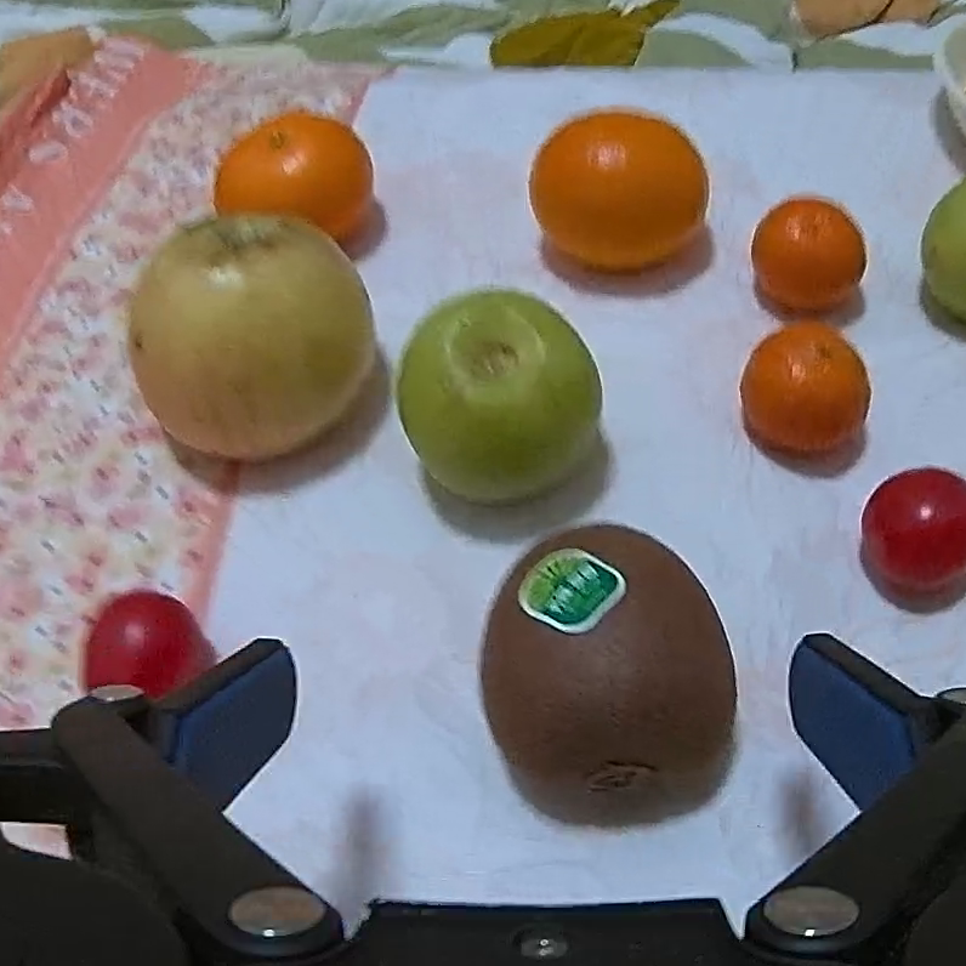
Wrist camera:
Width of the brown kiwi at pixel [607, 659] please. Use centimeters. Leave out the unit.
5.1
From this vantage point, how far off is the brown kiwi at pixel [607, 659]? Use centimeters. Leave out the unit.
16.8
